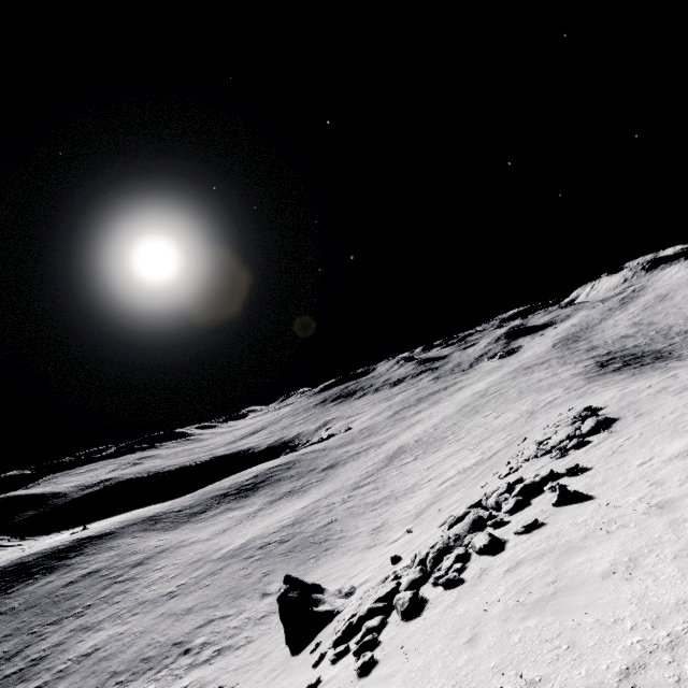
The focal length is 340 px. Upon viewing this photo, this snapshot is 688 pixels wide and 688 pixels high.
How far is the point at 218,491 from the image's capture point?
216 ft

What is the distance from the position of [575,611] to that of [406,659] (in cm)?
370

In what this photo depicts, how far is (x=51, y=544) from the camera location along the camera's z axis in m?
54.5

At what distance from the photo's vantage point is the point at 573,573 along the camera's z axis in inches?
252

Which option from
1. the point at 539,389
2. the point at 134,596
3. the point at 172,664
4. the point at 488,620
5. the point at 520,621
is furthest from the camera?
the point at 539,389

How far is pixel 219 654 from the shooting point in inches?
680

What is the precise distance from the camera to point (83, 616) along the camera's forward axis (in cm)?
2956

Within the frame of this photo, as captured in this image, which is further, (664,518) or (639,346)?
(639,346)

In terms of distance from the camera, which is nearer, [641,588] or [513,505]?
[641,588]

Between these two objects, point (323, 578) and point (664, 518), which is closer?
point (664, 518)

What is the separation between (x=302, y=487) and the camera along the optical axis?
175 ft

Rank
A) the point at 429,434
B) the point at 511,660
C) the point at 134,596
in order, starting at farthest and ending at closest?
the point at 429,434, the point at 134,596, the point at 511,660

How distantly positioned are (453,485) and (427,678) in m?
21.2

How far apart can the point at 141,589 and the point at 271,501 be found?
21.6 metres

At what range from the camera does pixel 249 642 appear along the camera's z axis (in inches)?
675

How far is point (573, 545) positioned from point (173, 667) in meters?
21.4

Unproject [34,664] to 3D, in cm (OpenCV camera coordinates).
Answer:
(-2212, 2297, 2462)

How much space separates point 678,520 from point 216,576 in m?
29.9

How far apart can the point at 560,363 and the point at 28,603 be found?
78963 mm

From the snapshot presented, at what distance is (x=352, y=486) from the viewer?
130ft

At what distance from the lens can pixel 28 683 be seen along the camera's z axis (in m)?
22.6

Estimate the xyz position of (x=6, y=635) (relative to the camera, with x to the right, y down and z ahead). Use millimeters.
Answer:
(-30156, 26116, 30781)

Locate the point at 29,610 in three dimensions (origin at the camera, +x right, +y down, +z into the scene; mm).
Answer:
(-31649, 26780, 34625)
